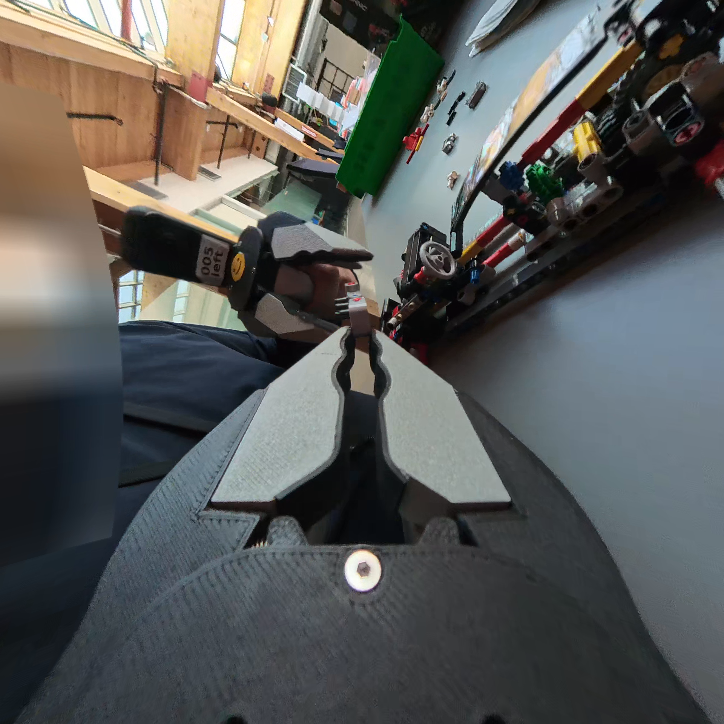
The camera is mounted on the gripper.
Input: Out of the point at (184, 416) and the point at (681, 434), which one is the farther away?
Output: The point at (184, 416) is further.
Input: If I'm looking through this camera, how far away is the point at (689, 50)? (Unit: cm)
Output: Depth: 10.2 cm.
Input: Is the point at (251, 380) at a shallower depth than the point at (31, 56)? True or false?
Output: true
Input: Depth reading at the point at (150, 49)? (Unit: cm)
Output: It's about 411.6 cm away.
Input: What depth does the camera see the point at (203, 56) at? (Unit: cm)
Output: Estimated at 412.9 cm.
